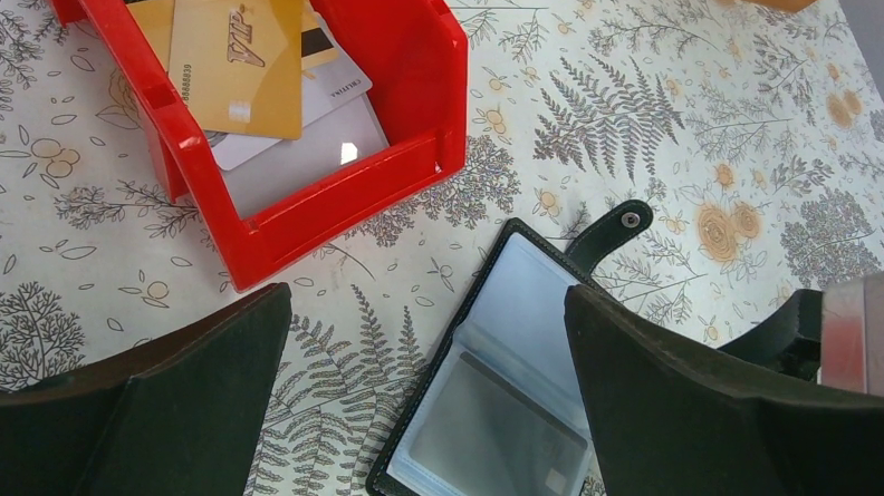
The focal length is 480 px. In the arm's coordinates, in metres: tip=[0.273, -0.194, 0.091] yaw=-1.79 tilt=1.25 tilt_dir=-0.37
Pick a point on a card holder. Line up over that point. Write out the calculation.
Card holder: pixel (490, 435)
Spot straight below the gripper: (353, 329)
Offset right in the image: about 0.068 m
Offset up in the image: about -0.046 m
Image right, in the arm's axes = (cos(yaw), sin(yaw)) = (cos(-1.79), sin(-1.79)) = (-0.217, -0.976)
Image up, in the arm's axes = (-sin(yaw), cos(yaw)) = (0.976, -0.217)
Move = offset right * image right + offset up * image up = 0.068 * (-0.217, -0.976) + (-0.046) * (0.976, -0.217) = (-0.060, -0.056) m
New position = tip + move = (0.273, -0.194) + (-0.060, -0.056) = (0.213, -0.250) m
Distance to move = sqrt((-0.060)^2 + (-0.056)^2) = 0.082 m
Lined up to begin with (within 0.02 m)? 0.082 >= 0.02, so no
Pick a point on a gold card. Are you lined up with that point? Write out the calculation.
Gold card: pixel (233, 71)
Spot straight below the gripper: (353, 329)
Offset right in the image: about -0.067 m
Offset up in the image: about 0.103 m
Image right, in the arm's axes = (cos(yaw), sin(yaw)) = (cos(-1.79), sin(-1.79)) = (-0.217, -0.976)
Image up, in the arm's axes = (-sin(yaw), cos(yaw)) = (0.976, -0.217)
Move = offset right * image right + offset up * image up = -0.067 * (-0.217, -0.976) + 0.103 * (0.976, -0.217) = (0.115, 0.043) m
New position = tip + move = (0.273, -0.194) + (0.115, 0.043) = (0.388, -0.151) m
Distance to move = sqrt(0.115^2 + 0.043^2) = 0.123 m
Lined up (within 0.02 m)? 0.123 >= 0.02, so no
